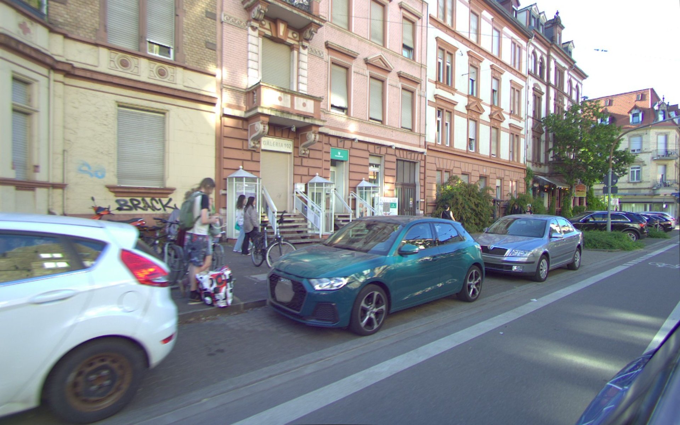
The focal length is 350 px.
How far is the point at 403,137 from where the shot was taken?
18.6 metres

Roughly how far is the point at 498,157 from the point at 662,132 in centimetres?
3707

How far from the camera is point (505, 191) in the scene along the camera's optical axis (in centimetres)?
2641

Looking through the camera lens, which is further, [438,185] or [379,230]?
[438,185]

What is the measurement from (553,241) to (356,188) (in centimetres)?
914

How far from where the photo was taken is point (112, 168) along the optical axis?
998 centimetres

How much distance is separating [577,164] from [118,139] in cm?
3335

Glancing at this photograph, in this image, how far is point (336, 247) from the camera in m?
5.10

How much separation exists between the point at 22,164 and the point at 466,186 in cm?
1926

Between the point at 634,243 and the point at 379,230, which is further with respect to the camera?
the point at 634,243

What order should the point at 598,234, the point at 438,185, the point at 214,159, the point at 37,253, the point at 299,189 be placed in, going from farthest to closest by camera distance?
1. the point at 438,185
2. the point at 598,234
3. the point at 299,189
4. the point at 214,159
5. the point at 37,253

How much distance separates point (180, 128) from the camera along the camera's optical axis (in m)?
11.2

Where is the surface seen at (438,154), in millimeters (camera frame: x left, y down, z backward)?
(-6082, -3062, -20633)

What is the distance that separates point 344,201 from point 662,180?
50322 mm

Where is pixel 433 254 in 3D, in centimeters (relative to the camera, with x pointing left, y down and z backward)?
(-145, 66, -520)

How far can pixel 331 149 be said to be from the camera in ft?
50.4

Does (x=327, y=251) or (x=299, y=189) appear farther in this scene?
(x=299, y=189)

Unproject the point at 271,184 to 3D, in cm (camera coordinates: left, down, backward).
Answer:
(245, -89, -1353)

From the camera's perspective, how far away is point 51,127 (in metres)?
8.92

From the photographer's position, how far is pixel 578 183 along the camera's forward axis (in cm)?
3052

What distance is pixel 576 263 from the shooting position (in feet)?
31.3

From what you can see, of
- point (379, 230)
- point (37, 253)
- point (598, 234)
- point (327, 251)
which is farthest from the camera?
point (598, 234)

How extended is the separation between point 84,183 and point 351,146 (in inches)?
401
